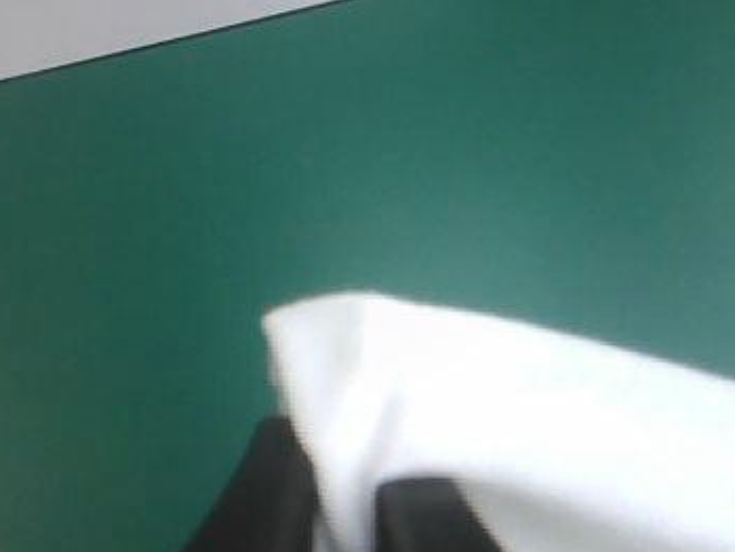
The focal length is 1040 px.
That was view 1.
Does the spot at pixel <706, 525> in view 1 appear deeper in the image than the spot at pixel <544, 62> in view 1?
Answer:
nope
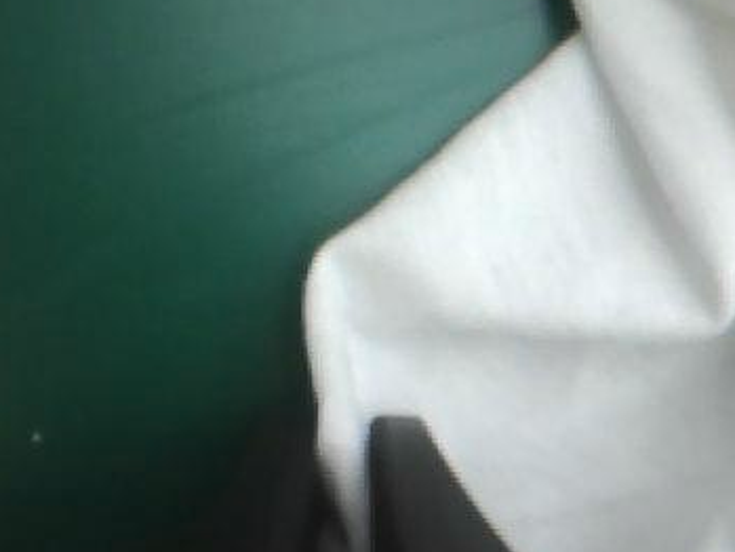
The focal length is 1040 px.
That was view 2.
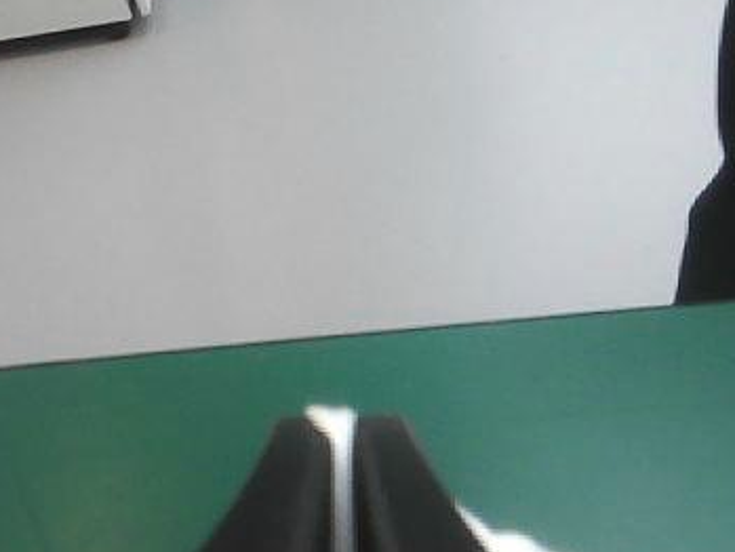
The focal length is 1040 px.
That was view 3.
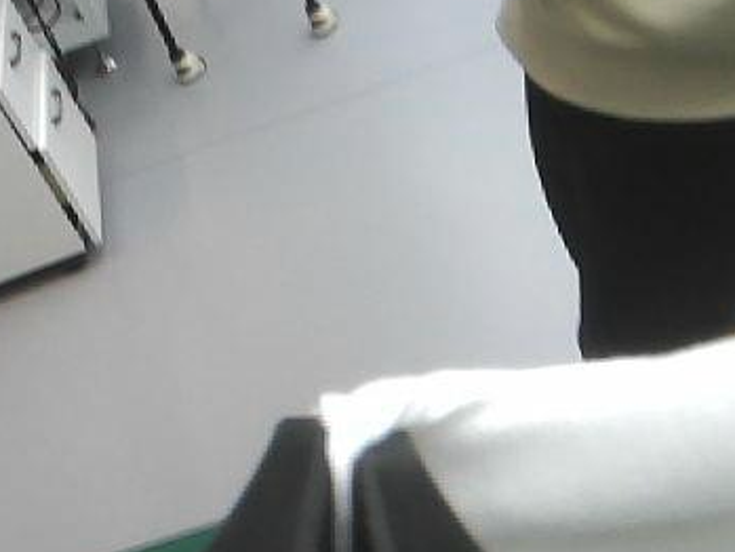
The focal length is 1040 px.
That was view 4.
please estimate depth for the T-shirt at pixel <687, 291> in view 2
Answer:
around 4.9 inches
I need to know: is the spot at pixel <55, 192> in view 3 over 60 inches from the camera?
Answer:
yep
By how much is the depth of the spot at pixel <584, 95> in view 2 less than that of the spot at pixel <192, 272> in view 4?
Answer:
77.8 inches
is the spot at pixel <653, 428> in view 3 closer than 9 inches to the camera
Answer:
nope
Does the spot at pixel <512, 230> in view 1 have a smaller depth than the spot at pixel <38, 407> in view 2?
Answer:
nope
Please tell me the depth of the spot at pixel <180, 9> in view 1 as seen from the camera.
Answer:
around 61.8 inches
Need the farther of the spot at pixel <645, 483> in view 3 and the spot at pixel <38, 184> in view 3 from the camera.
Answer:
the spot at pixel <38, 184> in view 3
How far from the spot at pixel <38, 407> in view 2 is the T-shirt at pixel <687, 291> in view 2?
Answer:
around 3.0 inches
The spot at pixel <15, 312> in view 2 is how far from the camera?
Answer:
around 4.6 inches
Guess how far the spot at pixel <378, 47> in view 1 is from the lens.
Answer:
around 13.8 inches
